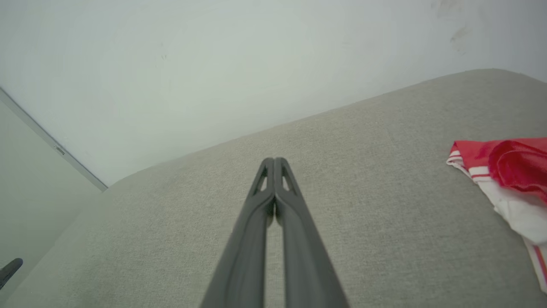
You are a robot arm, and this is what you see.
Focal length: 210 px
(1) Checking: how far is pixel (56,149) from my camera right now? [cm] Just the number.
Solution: 88.4
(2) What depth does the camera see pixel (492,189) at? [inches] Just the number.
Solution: 7.7
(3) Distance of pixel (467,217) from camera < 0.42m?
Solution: Yep
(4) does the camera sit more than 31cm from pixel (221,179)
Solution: Yep
